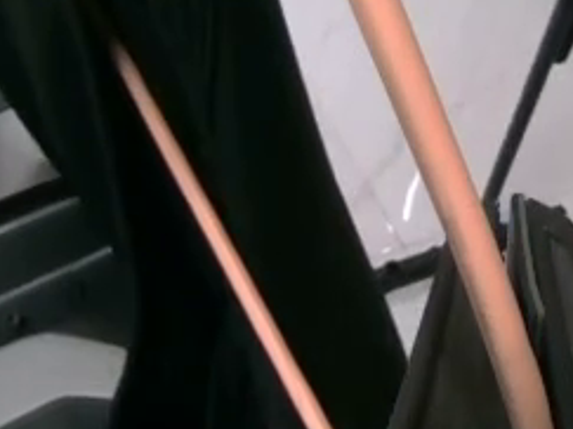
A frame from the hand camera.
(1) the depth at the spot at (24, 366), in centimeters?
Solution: 34.8 cm
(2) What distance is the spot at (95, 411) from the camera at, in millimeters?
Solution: 336 mm
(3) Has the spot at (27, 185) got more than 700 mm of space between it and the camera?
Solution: Nope
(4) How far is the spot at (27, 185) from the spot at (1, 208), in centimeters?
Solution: 1.5 cm
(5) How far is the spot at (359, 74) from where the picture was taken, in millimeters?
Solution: 1526 mm
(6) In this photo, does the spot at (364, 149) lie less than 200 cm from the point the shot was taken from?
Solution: Yep
